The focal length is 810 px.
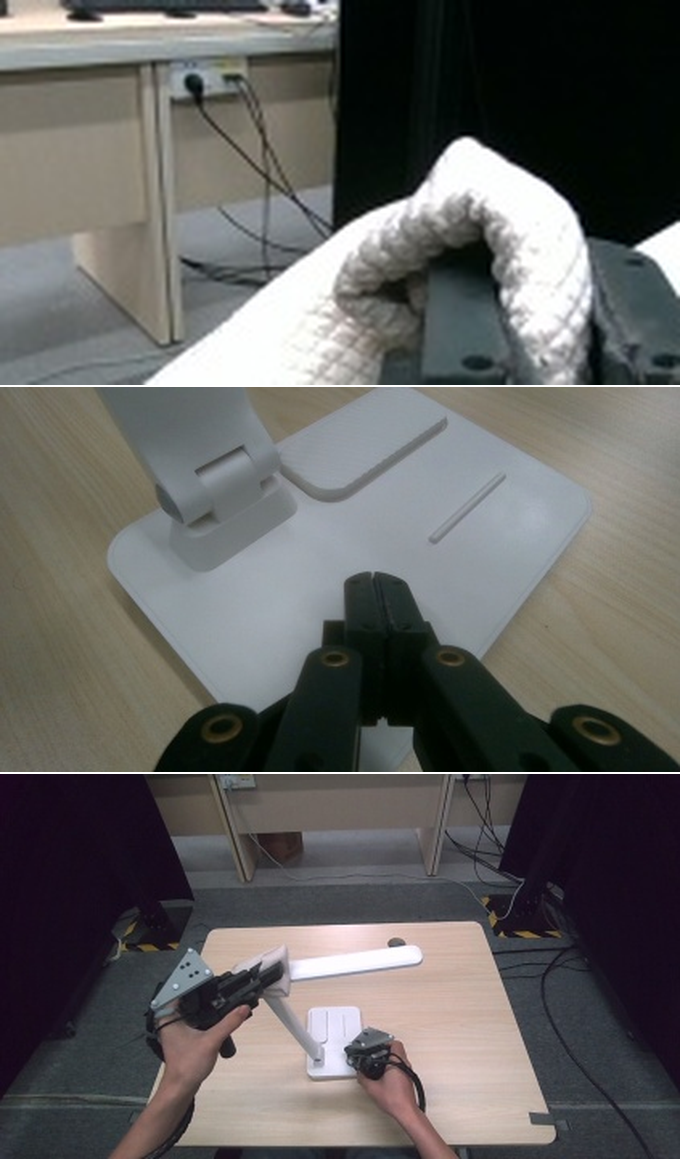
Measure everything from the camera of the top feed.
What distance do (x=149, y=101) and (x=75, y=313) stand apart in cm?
68.0

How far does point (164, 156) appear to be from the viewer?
5.898ft

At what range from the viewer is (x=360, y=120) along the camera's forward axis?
67.10 inches

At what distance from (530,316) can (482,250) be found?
20mm

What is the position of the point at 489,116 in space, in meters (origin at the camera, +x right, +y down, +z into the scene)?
(0.308, -0.154, 1.625)

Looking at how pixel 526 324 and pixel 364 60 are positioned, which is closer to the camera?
pixel 526 324

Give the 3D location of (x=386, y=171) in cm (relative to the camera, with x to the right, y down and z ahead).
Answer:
(10.5, -4.2, 175.7)

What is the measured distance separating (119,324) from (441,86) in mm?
1020

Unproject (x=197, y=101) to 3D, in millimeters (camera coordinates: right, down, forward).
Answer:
(-292, -188, 1794)

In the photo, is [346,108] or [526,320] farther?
[346,108]

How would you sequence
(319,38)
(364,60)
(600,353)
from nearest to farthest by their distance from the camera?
(600,353), (364,60), (319,38)

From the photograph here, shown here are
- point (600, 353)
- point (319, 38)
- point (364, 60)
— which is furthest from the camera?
point (319, 38)

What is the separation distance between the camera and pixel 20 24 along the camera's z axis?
165.1cm

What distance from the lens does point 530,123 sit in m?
1.544

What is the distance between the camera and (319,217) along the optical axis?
199.3 cm

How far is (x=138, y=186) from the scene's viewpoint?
71.34 inches

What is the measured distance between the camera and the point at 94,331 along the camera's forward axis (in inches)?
80.17

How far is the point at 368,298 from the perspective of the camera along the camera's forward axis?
0.405ft

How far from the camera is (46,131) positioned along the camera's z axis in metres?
1.662

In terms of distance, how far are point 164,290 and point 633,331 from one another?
6.243 ft

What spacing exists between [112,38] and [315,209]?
0.645 metres

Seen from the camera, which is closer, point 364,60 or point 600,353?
point 600,353

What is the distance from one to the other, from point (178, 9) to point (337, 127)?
0.478 meters
